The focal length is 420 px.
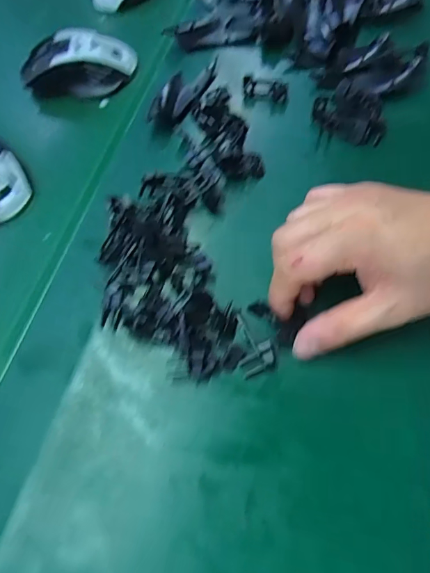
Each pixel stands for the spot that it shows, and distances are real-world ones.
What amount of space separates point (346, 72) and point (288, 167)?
4.86 inches

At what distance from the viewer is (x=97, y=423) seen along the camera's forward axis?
279 mm

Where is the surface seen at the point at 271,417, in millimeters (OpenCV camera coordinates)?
(37, 86, 274)

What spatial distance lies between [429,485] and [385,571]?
0.055 meters

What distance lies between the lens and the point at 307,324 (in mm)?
279

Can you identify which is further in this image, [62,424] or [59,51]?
[59,51]

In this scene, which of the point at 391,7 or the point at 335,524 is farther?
the point at 391,7

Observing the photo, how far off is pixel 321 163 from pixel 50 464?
12.45 inches

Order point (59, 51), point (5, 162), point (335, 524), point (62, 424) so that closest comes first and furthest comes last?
point (335, 524) → point (62, 424) → point (5, 162) → point (59, 51)

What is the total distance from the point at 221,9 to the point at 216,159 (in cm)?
18.9

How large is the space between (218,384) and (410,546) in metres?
0.145

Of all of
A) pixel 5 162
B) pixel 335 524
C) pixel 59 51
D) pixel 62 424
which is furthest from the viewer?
pixel 59 51

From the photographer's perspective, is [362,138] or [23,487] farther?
[362,138]

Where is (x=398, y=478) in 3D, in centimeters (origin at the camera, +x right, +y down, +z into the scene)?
(11.2, 11.8, 25.5)

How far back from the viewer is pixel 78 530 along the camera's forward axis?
0.836 feet

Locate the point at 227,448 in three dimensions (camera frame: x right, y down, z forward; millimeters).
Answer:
(8, 105, 269)

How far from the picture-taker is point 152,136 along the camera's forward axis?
1.224 ft

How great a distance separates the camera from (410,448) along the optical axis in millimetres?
262

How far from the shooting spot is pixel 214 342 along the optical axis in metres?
0.294

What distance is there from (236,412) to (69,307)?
0.145 metres

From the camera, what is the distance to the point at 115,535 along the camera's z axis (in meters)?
0.252

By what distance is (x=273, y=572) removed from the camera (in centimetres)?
23.9

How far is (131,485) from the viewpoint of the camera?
0.859 feet
